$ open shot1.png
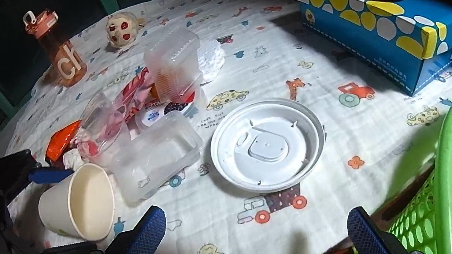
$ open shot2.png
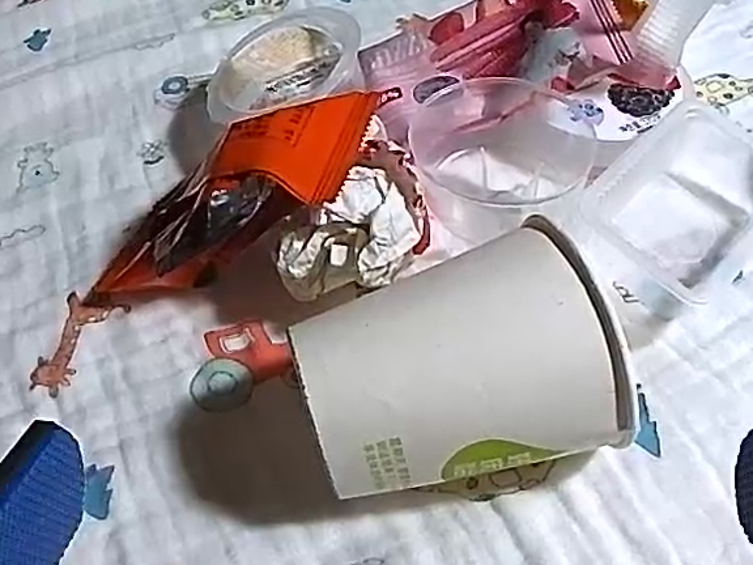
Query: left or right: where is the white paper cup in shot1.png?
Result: left
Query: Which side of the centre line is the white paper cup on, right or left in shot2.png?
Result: right
